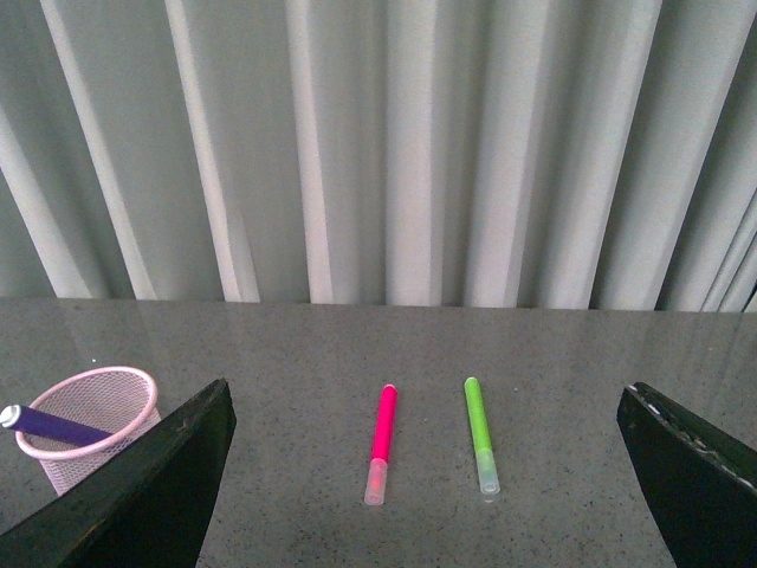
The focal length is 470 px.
Which way does the purple pen seen at (x=21, y=419) slide in the picture if it's pulled away from the pink pen seen at (x=387, y=405), left or right? Left.
When the pink pen seen at (x=387, y=405) is spotted before the purple pen seen at (x=21, y=419) during a straight side-to-side glance across the photo, toward which side, left or right, is the glance moving? Left.
If a robot cleared objects in order of distance from the camera, farthest first, would the purple pen seen at (x=21, y=419) be cleared before the pink pen seen at (x=387, y=405)? No.
